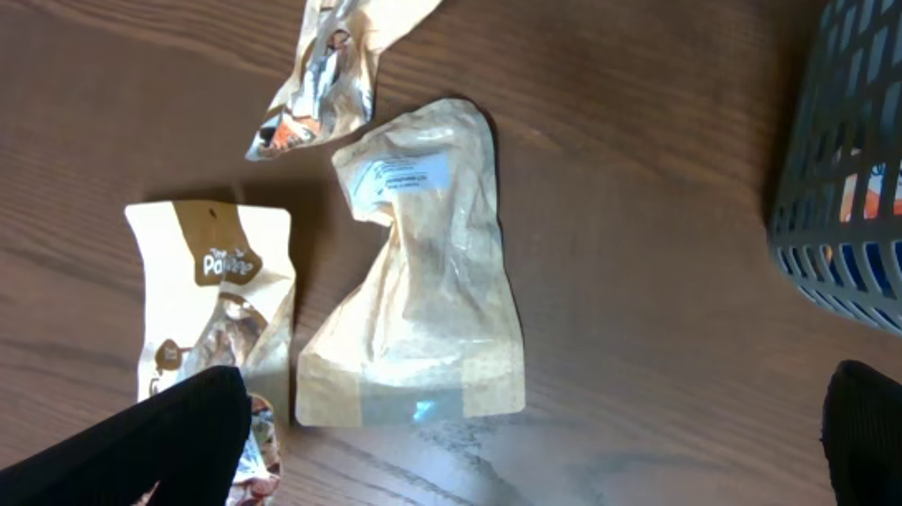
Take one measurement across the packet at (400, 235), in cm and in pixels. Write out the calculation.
Real size ≈ 20.9 cm
Opposite edges: (394, 119), (412, 421)
Size in pixels = √((412 - 394)² + (421 - 119)²) = 303 px
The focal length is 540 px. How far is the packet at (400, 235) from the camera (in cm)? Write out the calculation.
Distance from the camera = focal length · real size / size in pixels = 540 · 20.9 / 303 = 37.2 cm
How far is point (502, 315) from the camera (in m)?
0.378
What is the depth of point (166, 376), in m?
0.393
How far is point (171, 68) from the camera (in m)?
0.424
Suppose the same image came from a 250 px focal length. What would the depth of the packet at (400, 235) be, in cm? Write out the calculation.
Distance from the camera = focal length · real size / size in pixels = 250 · 20.9 / 303 = 17.2 cm
